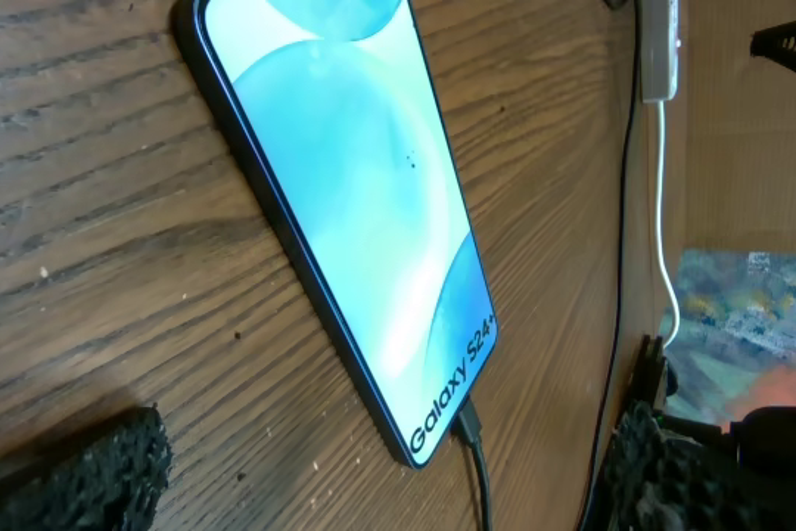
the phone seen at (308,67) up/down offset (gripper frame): Up 0.06 m
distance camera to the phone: 0.11 m
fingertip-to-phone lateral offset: Left 0.02 m
